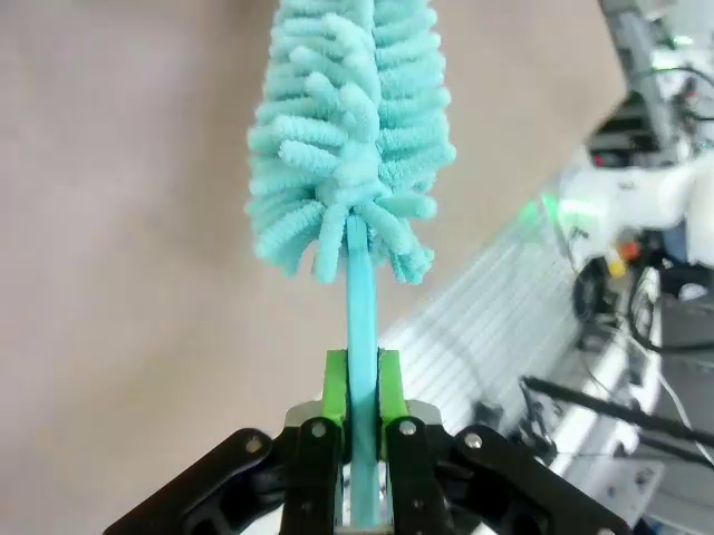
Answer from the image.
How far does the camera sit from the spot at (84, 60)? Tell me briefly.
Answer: Approximately 21.2 cm.
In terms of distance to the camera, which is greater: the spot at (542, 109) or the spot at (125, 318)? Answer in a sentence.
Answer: The farther one is the spot at (542, 109).
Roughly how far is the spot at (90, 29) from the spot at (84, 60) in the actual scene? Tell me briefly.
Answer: 2.6 cm
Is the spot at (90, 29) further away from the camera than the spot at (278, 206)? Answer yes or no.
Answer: Yes
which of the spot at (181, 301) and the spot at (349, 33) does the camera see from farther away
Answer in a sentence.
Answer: That's the spot at (181, 301).
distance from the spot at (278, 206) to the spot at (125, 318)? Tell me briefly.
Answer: Roughly 20.6 cm.
